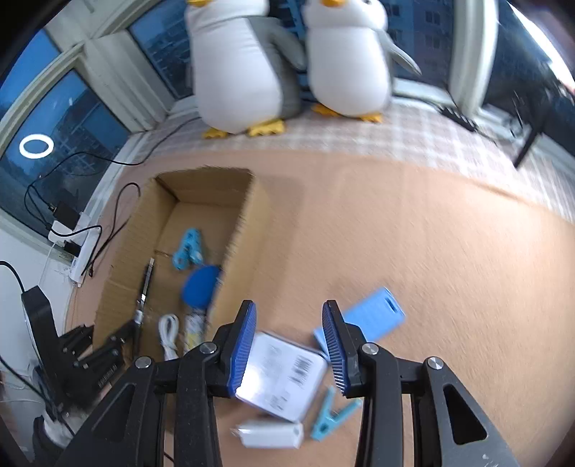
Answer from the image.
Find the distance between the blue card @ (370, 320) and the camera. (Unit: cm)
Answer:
Approx. 18.2 centimetres
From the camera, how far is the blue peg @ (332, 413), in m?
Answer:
Approx. 0.159 metres
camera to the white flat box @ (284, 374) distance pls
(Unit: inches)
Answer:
Approx. 6.4 inches
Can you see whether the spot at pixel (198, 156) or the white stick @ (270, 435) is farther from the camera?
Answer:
The spot at pixel (198, 156)
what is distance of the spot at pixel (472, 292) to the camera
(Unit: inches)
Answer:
Approx. 6.4 inches
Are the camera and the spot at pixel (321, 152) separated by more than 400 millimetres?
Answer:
No
